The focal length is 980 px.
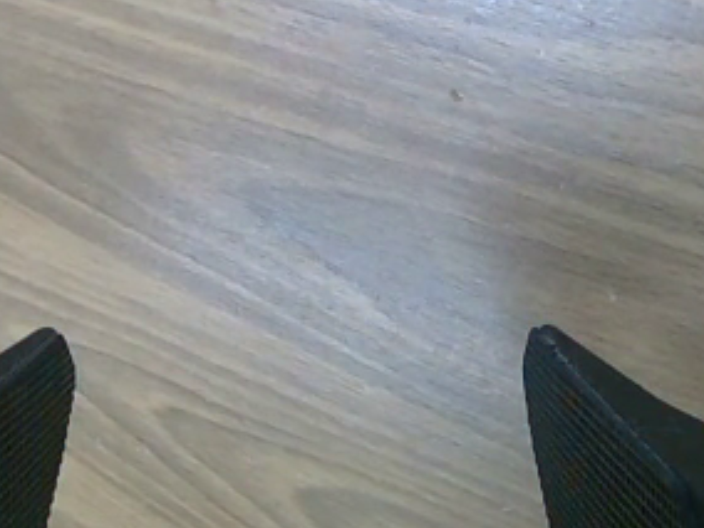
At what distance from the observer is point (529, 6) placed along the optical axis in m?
0.205

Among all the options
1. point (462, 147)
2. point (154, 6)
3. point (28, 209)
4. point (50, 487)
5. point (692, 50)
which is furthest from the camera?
point (28, 209)

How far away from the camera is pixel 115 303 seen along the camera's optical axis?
263 mm

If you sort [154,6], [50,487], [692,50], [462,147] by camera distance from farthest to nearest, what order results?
1. [154,6]
2. [462,147]
3. [692,50]
4. [50,487]

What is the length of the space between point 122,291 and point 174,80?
0.193 feet

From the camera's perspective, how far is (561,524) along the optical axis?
0.434ft

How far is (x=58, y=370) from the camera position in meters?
0.144

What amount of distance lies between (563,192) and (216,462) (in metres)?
0.115

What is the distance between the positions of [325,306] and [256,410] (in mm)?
35

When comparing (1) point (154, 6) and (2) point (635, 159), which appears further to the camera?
(1) point (154, 6)

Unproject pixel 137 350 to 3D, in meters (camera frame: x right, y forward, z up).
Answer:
(-0.058, 0.263, -0.023)

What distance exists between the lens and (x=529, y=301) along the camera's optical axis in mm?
213

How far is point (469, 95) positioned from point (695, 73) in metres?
0.047

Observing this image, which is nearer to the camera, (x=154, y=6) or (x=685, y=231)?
(x=685, y=231)

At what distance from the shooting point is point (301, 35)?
0.229m

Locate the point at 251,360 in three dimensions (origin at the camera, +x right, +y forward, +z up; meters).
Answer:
(-0.025, 0.247, -0.024)

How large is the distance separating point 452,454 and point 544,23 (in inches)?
3.88

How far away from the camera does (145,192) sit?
0.255 meters

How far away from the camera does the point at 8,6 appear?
0.267 m

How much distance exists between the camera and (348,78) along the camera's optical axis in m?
0.225

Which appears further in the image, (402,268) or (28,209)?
(28,209)

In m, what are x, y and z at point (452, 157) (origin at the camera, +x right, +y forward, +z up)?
(0.022, 0.217, 0.024)

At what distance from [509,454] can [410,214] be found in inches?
2.29
